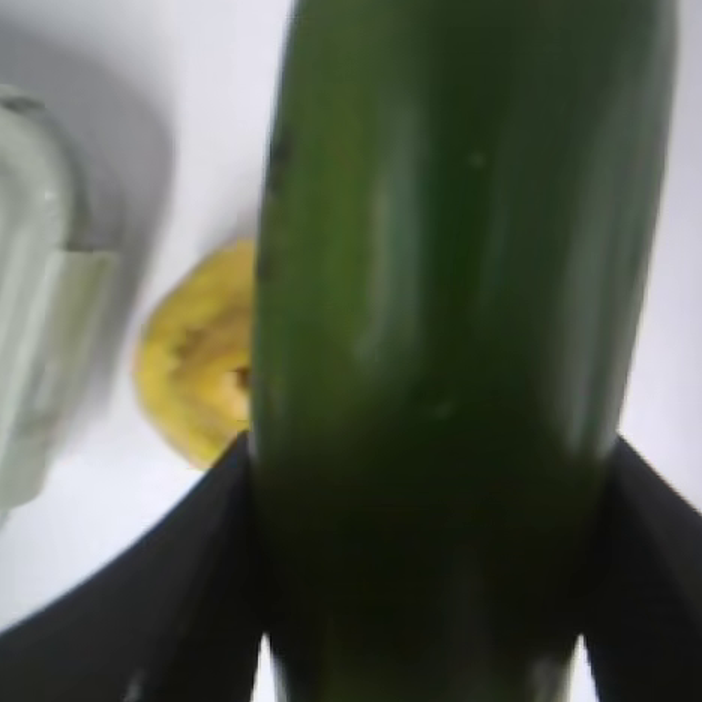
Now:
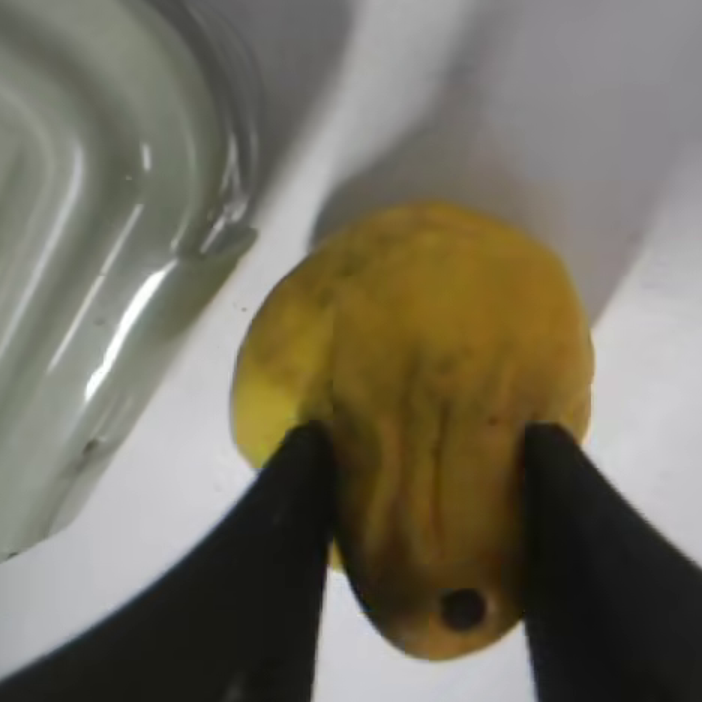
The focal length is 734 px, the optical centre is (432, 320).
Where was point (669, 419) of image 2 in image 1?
hidden
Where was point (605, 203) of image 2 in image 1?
hidden
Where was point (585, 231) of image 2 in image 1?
hidden
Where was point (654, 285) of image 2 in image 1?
hidden
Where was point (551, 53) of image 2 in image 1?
hidden
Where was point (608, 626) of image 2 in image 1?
on the gripper
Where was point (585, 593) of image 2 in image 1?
on the gripper
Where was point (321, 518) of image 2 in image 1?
on the gripper
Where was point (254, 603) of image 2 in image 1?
on the gripper
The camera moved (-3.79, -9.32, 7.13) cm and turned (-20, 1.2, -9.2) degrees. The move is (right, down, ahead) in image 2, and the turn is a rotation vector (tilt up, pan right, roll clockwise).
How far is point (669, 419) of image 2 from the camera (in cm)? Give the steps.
Match in image 1: hidden, so can't triangulate
Estimated depth ≈ 18.8 cm
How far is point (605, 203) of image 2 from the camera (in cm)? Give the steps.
Match in image 1: hidden, so can't triangulate
Estimated depth ≈ 16.5 cm
